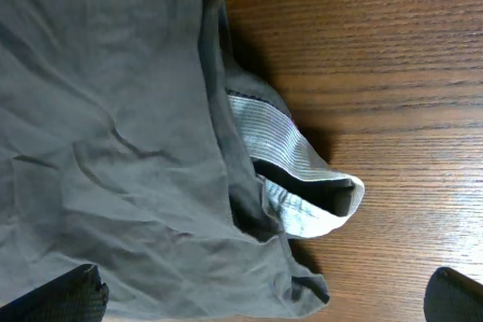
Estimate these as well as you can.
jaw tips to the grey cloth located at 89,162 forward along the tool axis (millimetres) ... 121
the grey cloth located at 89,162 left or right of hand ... left
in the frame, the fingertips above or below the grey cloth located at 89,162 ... below
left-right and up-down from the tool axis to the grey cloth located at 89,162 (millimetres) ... 109 left, 21 down
